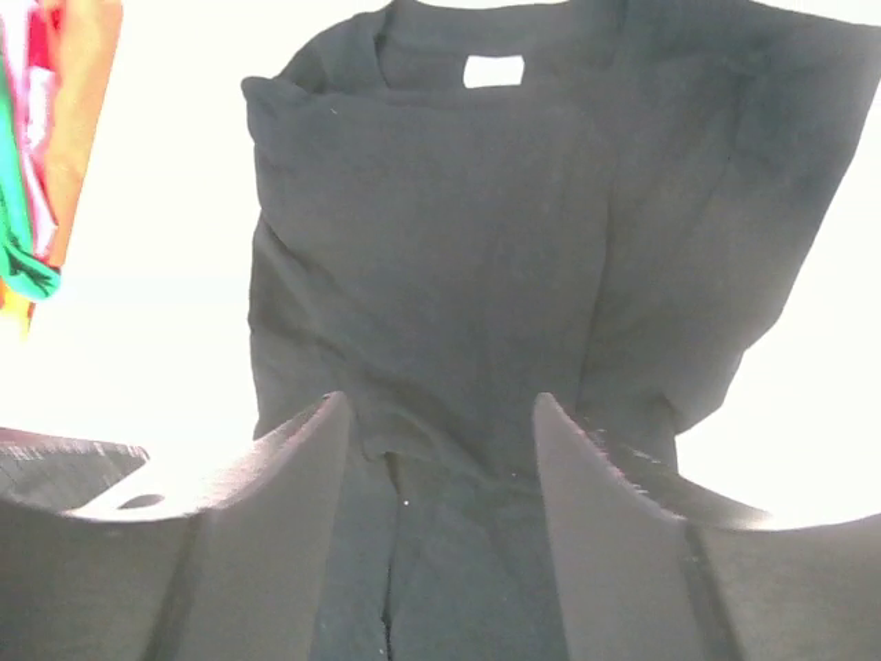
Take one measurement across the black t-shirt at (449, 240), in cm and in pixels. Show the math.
Actual size ~ 32.0 cm
Edge pixels: (255, 240), (811, 240)
Size in the image = 811 - 255 = 556 px
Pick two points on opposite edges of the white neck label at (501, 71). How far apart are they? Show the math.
Actual size ~ 3.8 cm
Edge pixels: (464, 71), (523, 71)
Size in the image = 523 - 464 = 59 px
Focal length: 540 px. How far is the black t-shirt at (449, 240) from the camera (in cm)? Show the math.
Distance = focal length * actual size / size in the image = 540 * 32.0 / 556 = 31.1 cm
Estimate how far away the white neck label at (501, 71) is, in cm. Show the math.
Distance = focal length * actual size / size in the image = 540 * 3.8 / 59 = 34.8 cm
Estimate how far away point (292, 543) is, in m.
0.095
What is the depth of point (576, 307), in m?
0.297
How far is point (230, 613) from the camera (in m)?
0.069
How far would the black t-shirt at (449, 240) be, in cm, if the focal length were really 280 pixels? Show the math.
Distance = focal length * actual size / size in the image = 280 * 32.0 / 556 = 16.1 cm
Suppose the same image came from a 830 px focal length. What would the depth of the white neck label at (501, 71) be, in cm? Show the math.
Distance = focal length * actual size / size in the image = 830 * 3.8 / 59 = 53.5 cm
